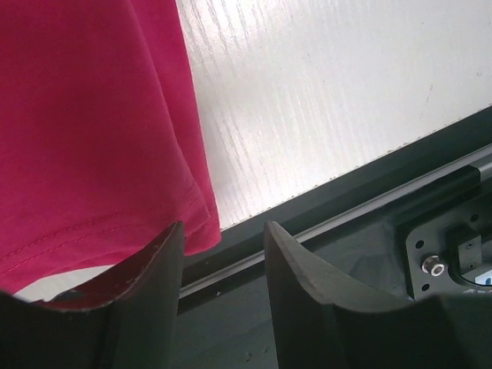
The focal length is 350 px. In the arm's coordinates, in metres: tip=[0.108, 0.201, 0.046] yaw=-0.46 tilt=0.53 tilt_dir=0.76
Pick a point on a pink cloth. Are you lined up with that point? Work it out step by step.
Pink cloth: at (73, 149)
Spot straight below the gripper: (215, 209)
Error right in the picture ≈ -0.060 m
Error up in the picture ≈ 0.034 m
Picture right, in the arm's axes = (cos(yaw), sin(yaw)) = (cos(-0.46), sin(-0.46)) = (0.896, -0.444)
Picture up, in the arm's axes = (-sin(yaw), cos(yaw)) = (0.444, 0.896)
Move = error right · picture right + error up · picture up = -0.060 · (0.896, -0.444) + 0.034 · (0.444, 0.896) = (-0.039, 0.057) m
Target = tip + move = (0.108, 0.201) + (-0.039, 0.057) = (0.069, 0.258) m
Distance to move = √((-0.039)² + 0.057²) = 0.069 m
Lined up (within 0.02 m)? 0.069 ≥ 0.02, so no
